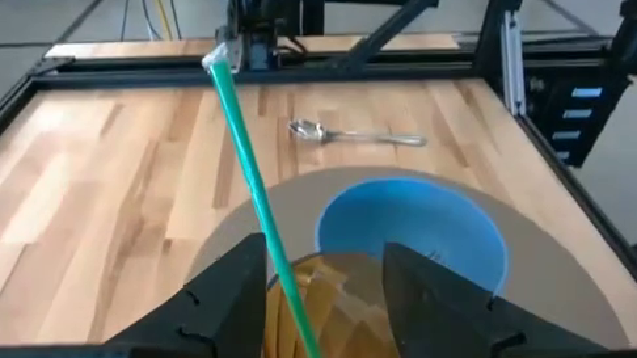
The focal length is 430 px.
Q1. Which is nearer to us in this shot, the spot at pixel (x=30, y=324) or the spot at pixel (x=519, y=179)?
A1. spot at pixel (x=30, y=324)

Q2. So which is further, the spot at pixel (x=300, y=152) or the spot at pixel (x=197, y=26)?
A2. spot at pixel (x=197, y=26)

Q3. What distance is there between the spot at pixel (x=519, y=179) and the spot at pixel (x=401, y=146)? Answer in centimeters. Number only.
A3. 14.3

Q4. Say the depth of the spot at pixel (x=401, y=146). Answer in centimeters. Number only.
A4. 56.2

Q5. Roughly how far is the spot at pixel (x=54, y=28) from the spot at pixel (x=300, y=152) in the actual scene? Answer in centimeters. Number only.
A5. 323.4

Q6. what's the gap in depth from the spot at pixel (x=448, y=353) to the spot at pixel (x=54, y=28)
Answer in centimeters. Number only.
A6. 286.7

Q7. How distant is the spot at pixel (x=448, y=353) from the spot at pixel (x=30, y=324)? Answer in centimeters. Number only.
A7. 40.2

